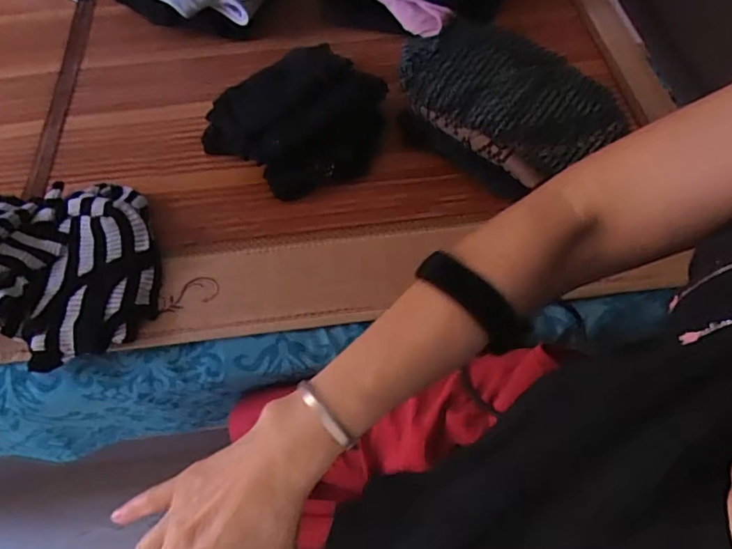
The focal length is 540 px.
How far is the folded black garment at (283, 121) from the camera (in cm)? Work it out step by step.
Edges: (228, 88), (365, 173)
Physical span ≈ 21.3 cm
Span in the image = sqrt((365 - 228)^2 + (173 - 88)^2) = 161 px
Depth = focal length * physical span / span in the image = 540 * 21.3 / 161 = 71.4 cm
